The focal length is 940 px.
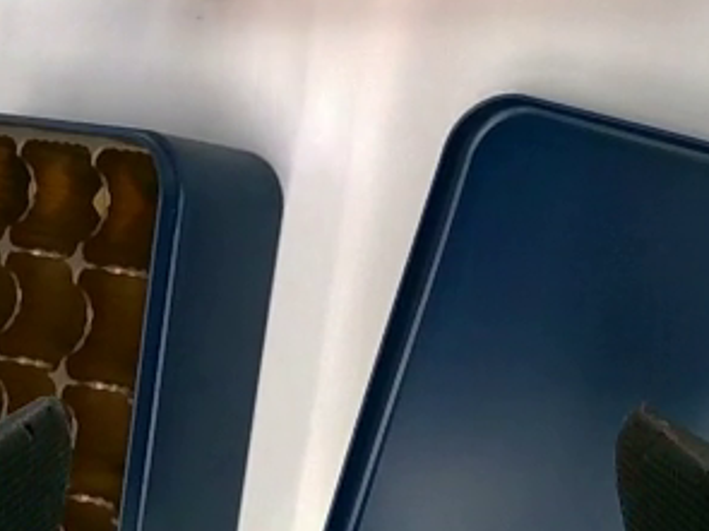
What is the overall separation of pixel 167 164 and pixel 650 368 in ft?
0.536

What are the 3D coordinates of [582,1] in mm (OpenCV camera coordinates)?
(70, -80, 291)

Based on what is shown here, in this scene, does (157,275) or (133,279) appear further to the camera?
(133,279)

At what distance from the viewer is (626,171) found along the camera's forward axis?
0.916 ft

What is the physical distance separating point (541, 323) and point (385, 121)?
90 millimetres

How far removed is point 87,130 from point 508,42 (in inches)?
5.78

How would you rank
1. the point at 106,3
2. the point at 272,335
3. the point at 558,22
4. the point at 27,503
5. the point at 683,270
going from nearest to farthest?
the point at 27,503 < the point at 683,270 < the point at 558,22 < the point at 272,335 < the point at 106,3

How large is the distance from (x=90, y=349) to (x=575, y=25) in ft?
0.661

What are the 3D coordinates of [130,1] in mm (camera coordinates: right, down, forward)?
(-95, -111, 404)

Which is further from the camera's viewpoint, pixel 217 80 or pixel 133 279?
pixel 217 80

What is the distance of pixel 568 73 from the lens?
0.292m

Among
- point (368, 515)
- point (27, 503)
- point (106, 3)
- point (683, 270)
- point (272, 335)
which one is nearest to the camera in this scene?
point (27, 503)

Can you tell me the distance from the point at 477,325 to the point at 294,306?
0.248 ft

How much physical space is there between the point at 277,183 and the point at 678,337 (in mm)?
156

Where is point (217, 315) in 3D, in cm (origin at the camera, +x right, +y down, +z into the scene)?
(-4.8, 1.8, 33.1)

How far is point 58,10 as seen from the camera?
430 mm

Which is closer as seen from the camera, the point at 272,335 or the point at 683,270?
the point at 683,270

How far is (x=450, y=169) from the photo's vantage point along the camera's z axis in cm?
30.8

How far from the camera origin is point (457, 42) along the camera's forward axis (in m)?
0.314

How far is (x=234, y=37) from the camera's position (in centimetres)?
37.0

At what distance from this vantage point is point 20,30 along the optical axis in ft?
1.461

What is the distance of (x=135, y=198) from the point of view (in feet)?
1.104

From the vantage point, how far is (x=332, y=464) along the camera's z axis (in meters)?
0.334
